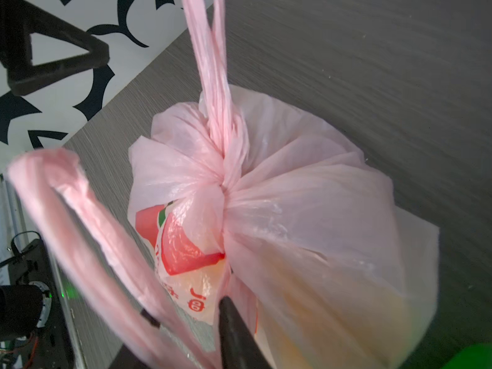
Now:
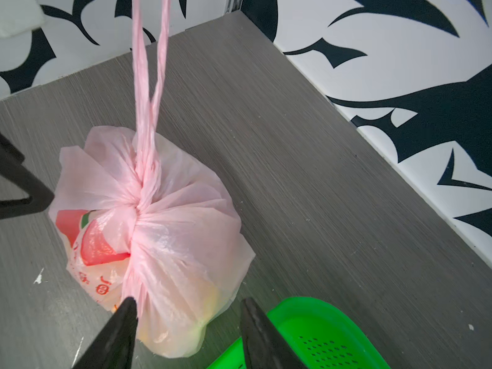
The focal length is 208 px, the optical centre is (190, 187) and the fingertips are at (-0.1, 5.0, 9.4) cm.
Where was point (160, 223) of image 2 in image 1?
[263, 199]
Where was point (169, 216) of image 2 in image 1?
[276, 187]
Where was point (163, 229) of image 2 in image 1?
[270, 207]
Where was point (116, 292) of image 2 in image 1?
[213, 308]
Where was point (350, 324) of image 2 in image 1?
out of view
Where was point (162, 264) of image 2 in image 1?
[283, 263]
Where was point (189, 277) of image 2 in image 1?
[338, 280]
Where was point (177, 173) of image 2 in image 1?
[271, 128]
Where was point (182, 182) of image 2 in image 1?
[280, 139]
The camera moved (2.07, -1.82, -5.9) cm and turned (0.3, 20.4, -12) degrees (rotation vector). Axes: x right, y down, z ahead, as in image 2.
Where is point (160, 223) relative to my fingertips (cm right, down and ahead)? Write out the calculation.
Match in image 1: (263, 199)
Lens distortion: small
With the camera's turn undone = (263, 199) rotated by (-0.3, -20.4, 12) degrees = (183, 206)
Shift in x = 183 − 160 = 23 px
Pixels from centre = 183 − 190 = -7 px
Depth = (focal length × move right − pixels from centre × move ahead) / shift = (208 × 2.07 − (-7) × (-5.9)) / 23 = (430.56 − 41.3) / 23 = 389.26 / 23 = 16.9 cm
Right of the camera ≈ -2.4 cm
Down from the camera ≈ 2.8 cm
From the fingertips = (right, down, depth) − fingertips = (-2.4, 2.8, 16.9) − (-0.1, 5.0, 9.4) = (-2.3, -2.2, 7.5) cm
If I closed now, would that point be between the fingertips? no
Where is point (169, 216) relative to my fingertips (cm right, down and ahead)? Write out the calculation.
Match in image 1: (276, 187)
Lens distortion: small
With the camera's turn undone = (276, 187) rotated by (-0.3, -20.4, 12) degrees = (196, 197)
Shift in x = 196 − 169 = 27 px
Pixels from centre = 196 − 190 = 6 px
Depth = (focal length × move right − pixels from centre × move ahead) / shift = (208 × 2.07 − 6 × (-5.9)) / 27 = (430.56 − (-35.4)) / 27 = 465.96 / 27 = 17.3 cm
Right of the camera = (x − centre x) × depth / focal length = (169 − 190) × 17.3 / 208 = -1.7 cm
Down from the camera = (y − centre y) × depth / focal length = (216 − 187) × 17.3 / 208 = 2.4 cm
From the fingertips = (right, down, depth) − fingertips = (-1.7, 2.4, 17.3) − (-0.1, 5.0, 9.4) = (-1.6, -2.6, 7.9) cm
If I closed now, would that point be between the fingertips? no
